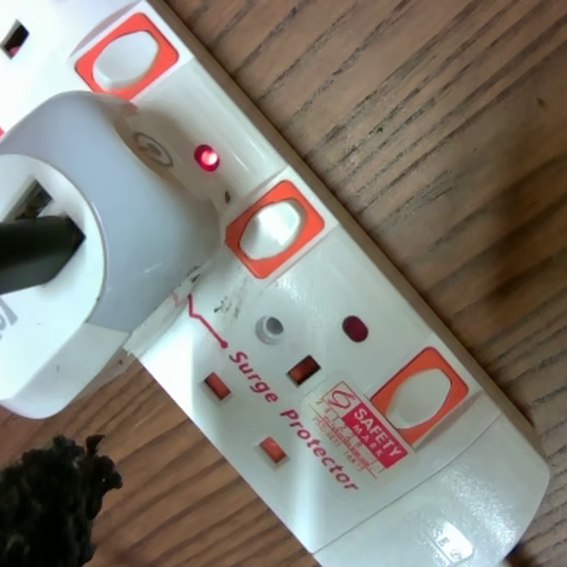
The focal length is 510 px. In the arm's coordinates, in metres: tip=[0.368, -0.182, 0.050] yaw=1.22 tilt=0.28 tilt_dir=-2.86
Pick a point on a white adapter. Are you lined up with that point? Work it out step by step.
White adapter: pixel (62, 284)
Where the gripper would land: (368, 396)
Error right in the picture ≈ -0.054 m
Error up in the picture ≈ 0.034 m
Picture right, in the arm's axes = (cos(yaw), sin(yaw)) = (cos(1.22), sin(1.22)) = (0.344, 0.939)
Picture up, in the arm's axes = (-sin(yaw), cos(yaw)) = (-0.939, 0.344)
Move = error right · picture right + error up · picture up = -0.054 · (0.344, 0.939) + 0.034 · (-0.939, 0.344) = (-0.051, -0.039) m
New position = tip + move = (0.368, -0.182) + (-0.051, -0.039) = (0.317, -0.221) m
Distance to move = √((-0.051)² + (-0.039)²) = 0.064 m
Lined up (within 0.02 m)? 0.064 ≥ 0.02, so no
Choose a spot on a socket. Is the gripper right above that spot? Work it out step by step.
Socket: pixel (320, 378)
Where the gripper would land: (368, 396)
Error right in the picture ≈ -0.012 m
Error up in the picture ≈ 0.004 m
Picture right, in the arm's axes = (cos(yaw), sin(yaw)) = (cos(1.22), sin(1.22)) = (0.344, 0.939)
Picture up, in the arm's axes = (-sin(yaw), cos(yaw)) = (-0.939, 0.344)
Move = error right · picture right + error up · picture up = -0.012 · (0.344, 0.939) + 0.004 · (-0.939, 0.344) = (-0.008, -0.010) m
New position = tip + move = (0.368, -0.182) + (-0.008, -0.010) = (0.360, -0.192) m
Distance to move = √((-0.008)² + (-0.010)²) = 0.013 m
Lined up (within 0.02 m)? 0.013 < 0.02, so yes
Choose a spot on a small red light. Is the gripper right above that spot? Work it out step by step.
Small red light: pixel (208, 158)
Where the gripper would land: (368, 396)
Error right in the picture ≈ -0.039 m
Error up in the picture ≈ 0.057 m
Picture right, in the arm's axes = (cos(yaw), sin(yaw)) = (cos(1.22), sin(1.22)) = (0.344, 0.939)
Picture up, in the arm's axes = (-sin(yaw), cos(yaw)) = (-0.939, 0.344)
Move = error right · picture right + error up · picture up = -0.039 · (0.344, 0.939) + 0.057 · (-0.939, 0.344) = (-0.067, -0.017) m
New position = tip + move = (0.368, -0.182) + (-0.067, -0.017) = (0.301, -0.199) m
Distance to move = √((-0.067)² + (-0.017)²) = 0.069 m
Lined up (within 0.02 m)? 0.069 ≥ 0.02, so no
